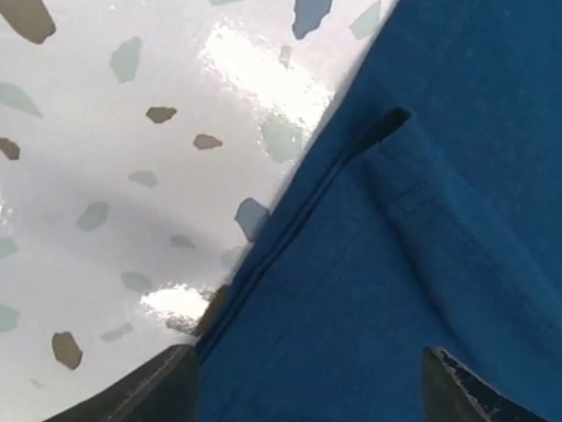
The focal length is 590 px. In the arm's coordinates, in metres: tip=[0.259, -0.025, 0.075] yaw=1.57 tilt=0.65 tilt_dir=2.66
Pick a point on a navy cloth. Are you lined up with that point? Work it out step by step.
Navy cloth: pixel (552, 187)
Where the gripper would land if lowered vertically: (253, 282)
Error right in the picture ≈ 0.127 m
Error up in the picture ≈ 0.028 m
Picture right, in the arm's axes = (cos(yaw), sin(yaw)) = (cos(1.57), sin(1.57)) = (0.001, 1.000)
Picture up, in the arm's axes = (-sin(yaw), cos(yaw)) = (-1.000, 0.001)
Move = error right · picture right + error up · picture up = 0.127 · (0.001, 1.000) + 0.028 · (-1.000, 0.001) = (-0.028, 0.127) m
Goal = tip + move = (0.259, -0.025) + (-0.028, 0.127) = (0.231, 0.102) m
Length of the move = √((-0.028)² + 0.127²) = 0.130 m
Lined up (within 0.02 m)? 0.130 ≥ 0.02, so no
